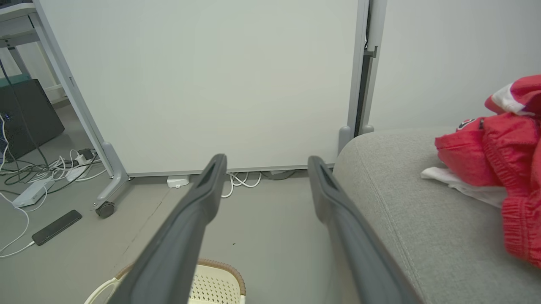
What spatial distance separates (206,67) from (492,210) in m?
0.71

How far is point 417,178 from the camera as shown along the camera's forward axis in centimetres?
30.2

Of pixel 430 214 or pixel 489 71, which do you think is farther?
pixel 489 71

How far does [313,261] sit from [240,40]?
67.2cm

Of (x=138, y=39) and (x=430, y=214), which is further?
(x=138, y=39)

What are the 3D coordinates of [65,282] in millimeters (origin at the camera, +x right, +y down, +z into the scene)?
(-599, 391, 568)

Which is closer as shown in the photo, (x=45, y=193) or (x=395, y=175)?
(x=395, y=175)

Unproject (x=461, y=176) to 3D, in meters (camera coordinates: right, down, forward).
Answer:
(0.244, 0.033, 0.250)

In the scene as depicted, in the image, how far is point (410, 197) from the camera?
0.913 feet

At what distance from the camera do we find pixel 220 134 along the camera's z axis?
30.68 inches

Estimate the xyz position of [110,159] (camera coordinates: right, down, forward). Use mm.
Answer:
(-659, 39, 847)

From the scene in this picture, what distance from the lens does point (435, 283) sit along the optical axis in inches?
7.54

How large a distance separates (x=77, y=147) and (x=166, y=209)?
3.887ft

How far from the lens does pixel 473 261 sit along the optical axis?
19.1 centimetres

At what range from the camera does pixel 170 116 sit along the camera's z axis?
0.75 m

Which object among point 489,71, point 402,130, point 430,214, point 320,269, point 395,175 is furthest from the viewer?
point 489,71

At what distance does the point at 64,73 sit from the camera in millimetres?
682

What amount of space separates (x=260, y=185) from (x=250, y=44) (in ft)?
1.75

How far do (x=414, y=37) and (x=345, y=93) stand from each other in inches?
9.47

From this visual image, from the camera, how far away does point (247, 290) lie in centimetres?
52.0

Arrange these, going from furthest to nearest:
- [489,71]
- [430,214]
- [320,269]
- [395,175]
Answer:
[489,71] → [320,269] → [395,175] → [430,214]

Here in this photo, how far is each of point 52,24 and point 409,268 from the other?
1.06 m

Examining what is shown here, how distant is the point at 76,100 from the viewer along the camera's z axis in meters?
0.73
